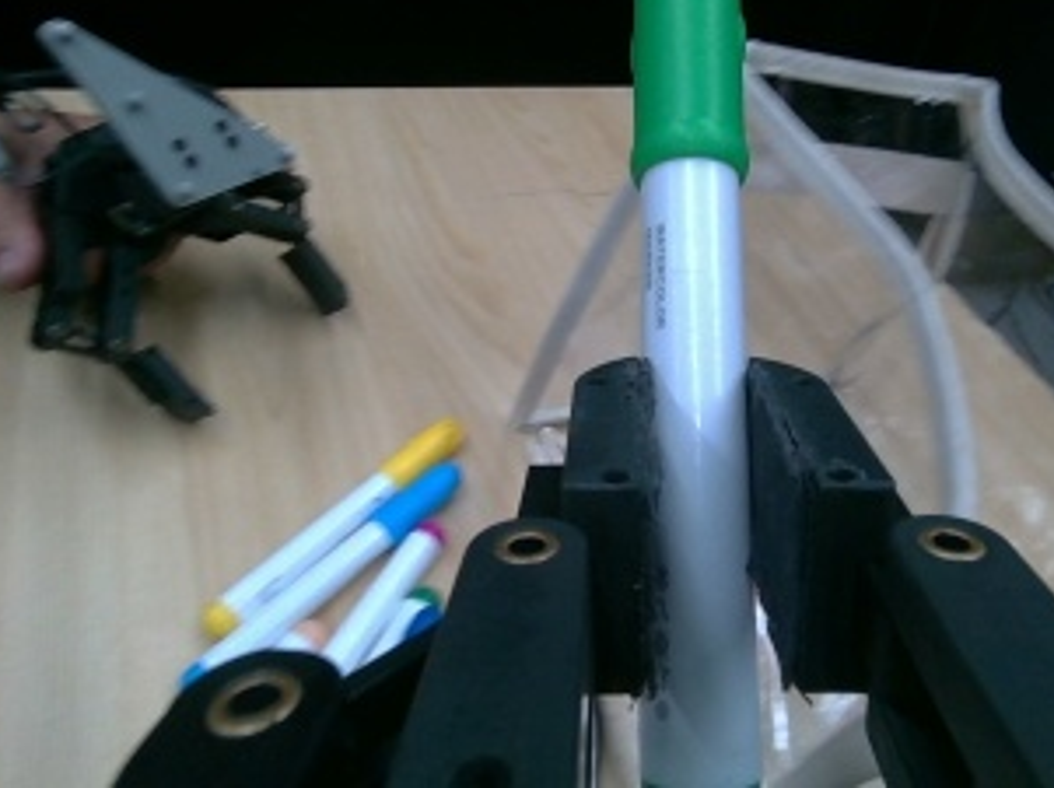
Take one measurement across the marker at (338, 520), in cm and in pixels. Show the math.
Actual span ≈ 13.3 cm
Edge pixels: (205, 629), (458, 424)
Apparent span = √((458 − 205)² + (629 − 424)²) = 326 px
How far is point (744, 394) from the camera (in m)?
0.108
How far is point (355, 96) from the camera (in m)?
0.580
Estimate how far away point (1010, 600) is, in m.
0.062
